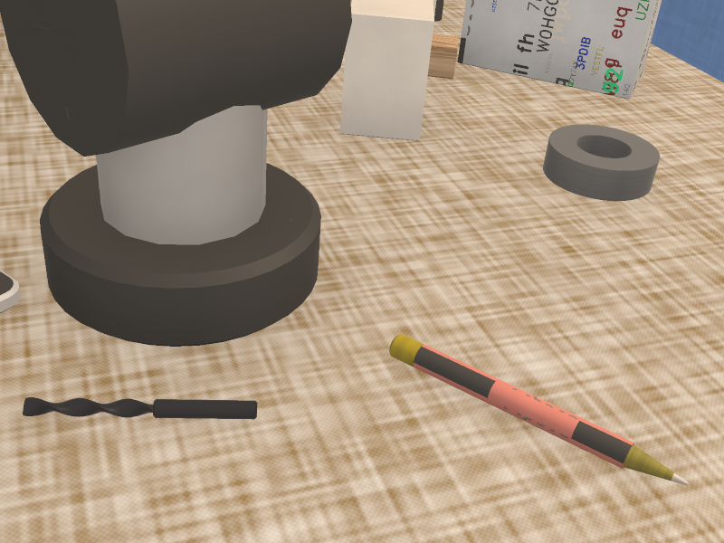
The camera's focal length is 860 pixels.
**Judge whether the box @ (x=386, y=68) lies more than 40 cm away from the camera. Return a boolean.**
true

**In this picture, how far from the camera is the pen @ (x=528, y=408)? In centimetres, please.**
31.9

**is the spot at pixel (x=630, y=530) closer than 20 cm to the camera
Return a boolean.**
false

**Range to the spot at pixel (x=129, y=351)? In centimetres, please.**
34.2

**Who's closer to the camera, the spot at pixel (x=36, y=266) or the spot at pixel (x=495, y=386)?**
spot at pixel (x=495, y=386)

